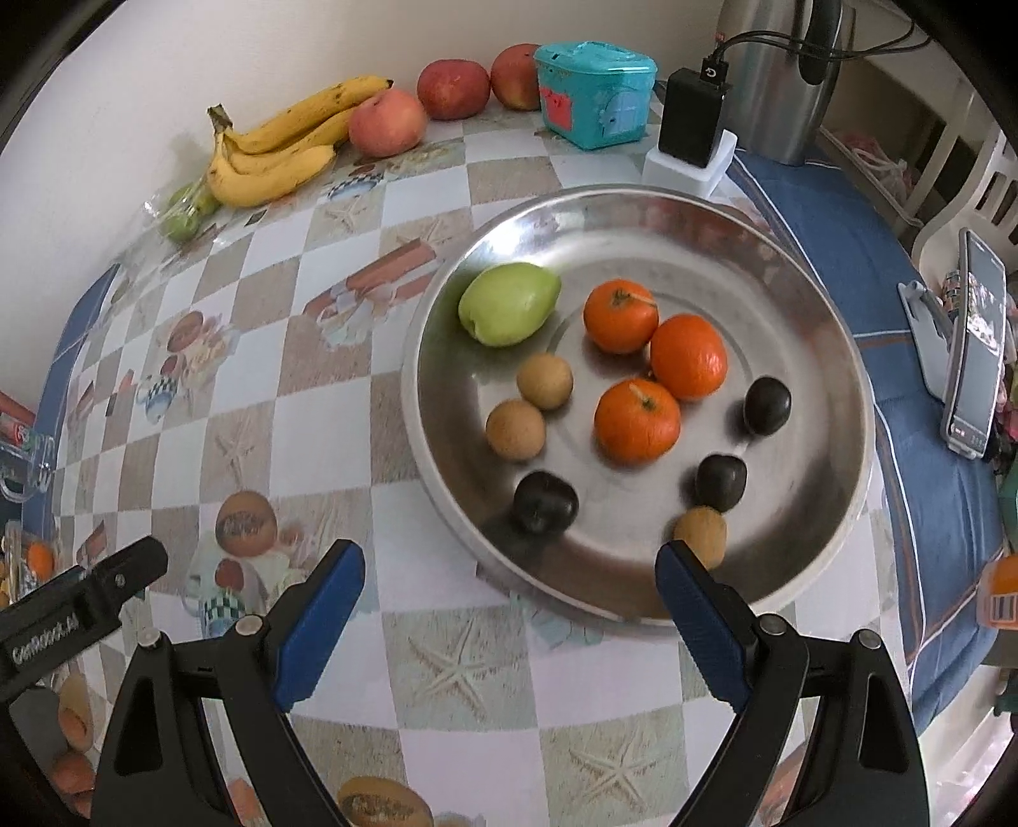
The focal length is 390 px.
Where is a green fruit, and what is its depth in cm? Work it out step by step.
Position in the image: (510, 299)
Edge pixels: (476, 277), (541, 326)
Span in the image = √((541 − 476)² + (326 − 277)²) = 81 px
Physical span ≈ 3.9 cm
Depth = focal length × physical span / span in the image = 390 × 3.9 / 81 = 18.8 cm
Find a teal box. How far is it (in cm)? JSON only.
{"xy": [606, 113], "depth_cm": 21.7}
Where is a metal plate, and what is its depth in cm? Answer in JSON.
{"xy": [705, 263], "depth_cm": 19.9}
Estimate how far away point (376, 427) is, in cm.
19.5
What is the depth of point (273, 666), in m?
0.058
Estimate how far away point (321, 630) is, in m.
0.079
